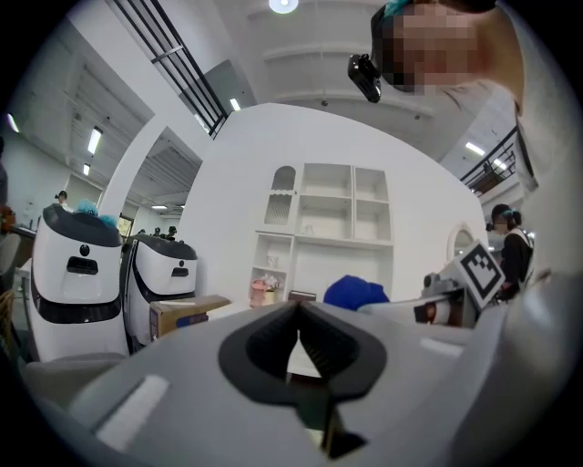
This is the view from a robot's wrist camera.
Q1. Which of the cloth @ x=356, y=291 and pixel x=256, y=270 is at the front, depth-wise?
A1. It's the cloth @ x=356, y=291.

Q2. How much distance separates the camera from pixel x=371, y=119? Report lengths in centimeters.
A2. About 332.2 centimeters.

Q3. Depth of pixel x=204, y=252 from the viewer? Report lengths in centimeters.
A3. The depth is 131.5 centimeters.

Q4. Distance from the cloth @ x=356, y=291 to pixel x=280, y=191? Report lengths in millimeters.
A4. Roughly 999 millimeters.

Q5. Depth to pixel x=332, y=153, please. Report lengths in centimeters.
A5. Estimated at 137.5 centimeters.

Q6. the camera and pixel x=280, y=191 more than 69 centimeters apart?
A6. Yep

